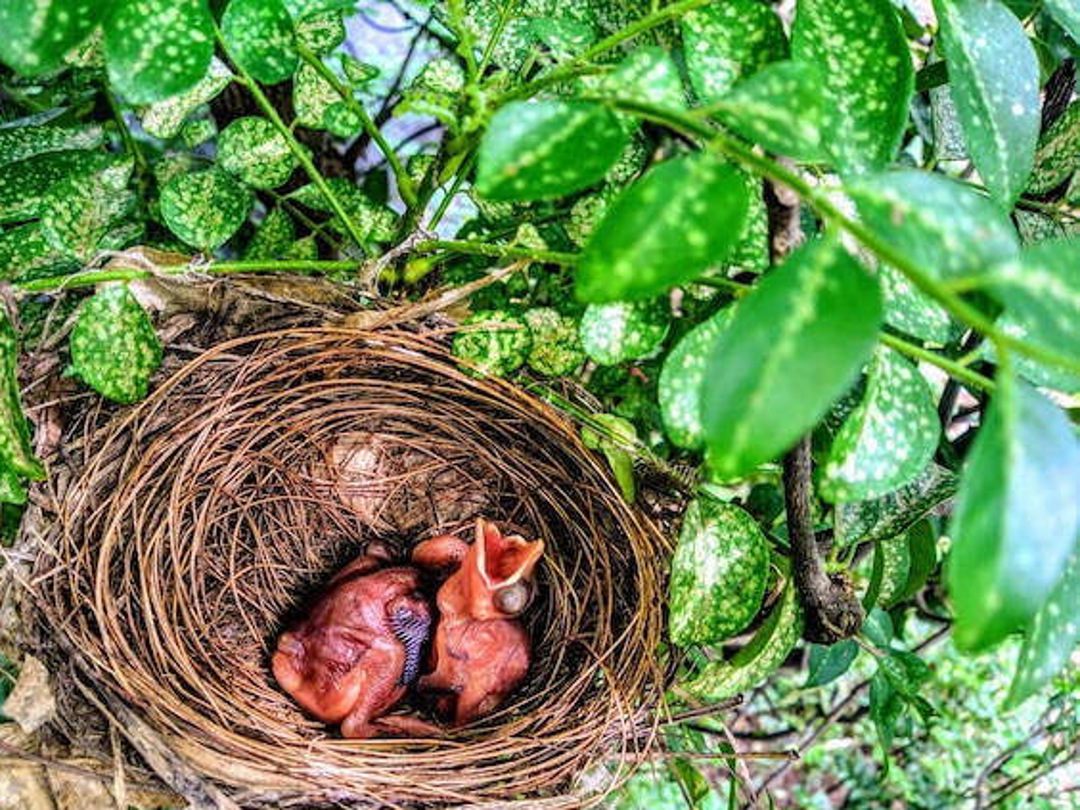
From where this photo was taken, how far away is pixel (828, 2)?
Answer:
About 26.6 centimetres from the camera.
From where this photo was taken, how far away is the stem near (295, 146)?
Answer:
About 32.2 centimetres from the camera.
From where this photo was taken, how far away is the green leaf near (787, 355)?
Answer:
About 21.0 centimetres from the camera.
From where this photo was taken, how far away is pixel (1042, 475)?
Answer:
About 20.8 centimetres from the camera.
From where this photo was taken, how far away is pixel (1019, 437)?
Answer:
About 20.8 centimetres from the camera.
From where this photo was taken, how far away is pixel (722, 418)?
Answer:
About 21.1 centimetres from the camera.
